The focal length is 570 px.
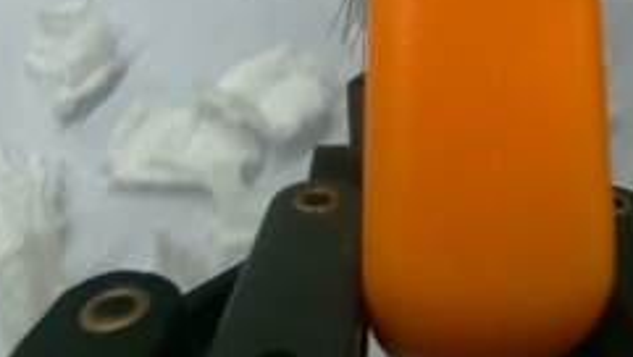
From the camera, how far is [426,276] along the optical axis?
62mm

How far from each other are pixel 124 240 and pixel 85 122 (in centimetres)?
5.6

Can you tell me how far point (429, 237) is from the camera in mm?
62

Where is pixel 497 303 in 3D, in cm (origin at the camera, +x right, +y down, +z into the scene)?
(2.0, 1.4, 6.1)

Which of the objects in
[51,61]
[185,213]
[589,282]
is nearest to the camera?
[589,282]

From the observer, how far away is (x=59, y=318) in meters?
0.068

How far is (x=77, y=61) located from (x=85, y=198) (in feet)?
0.183

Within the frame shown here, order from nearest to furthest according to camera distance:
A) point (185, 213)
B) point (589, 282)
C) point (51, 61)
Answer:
point (589, 282) → point (185, 213) → point (51, 61)

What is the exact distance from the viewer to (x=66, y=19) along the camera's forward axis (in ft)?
0.785

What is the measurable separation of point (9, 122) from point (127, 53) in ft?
0.166

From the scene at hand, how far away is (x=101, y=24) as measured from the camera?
241 mm

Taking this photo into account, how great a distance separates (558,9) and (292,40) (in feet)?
0.596

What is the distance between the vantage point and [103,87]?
23.7 cm

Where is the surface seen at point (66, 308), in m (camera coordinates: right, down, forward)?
(-0.028, 0.015, 0.070)

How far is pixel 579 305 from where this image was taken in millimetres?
60

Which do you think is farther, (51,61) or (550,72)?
(51,61)

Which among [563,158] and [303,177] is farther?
[303,177]

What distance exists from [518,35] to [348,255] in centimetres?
3.4

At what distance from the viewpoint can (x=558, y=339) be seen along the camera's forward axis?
0.202 feet

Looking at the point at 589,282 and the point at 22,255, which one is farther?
the point at 22,255

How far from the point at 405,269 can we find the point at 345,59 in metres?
0.175

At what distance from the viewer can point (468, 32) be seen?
0.063 metres

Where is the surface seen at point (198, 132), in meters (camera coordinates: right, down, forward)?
(-0.042, -0.017, 0.214)
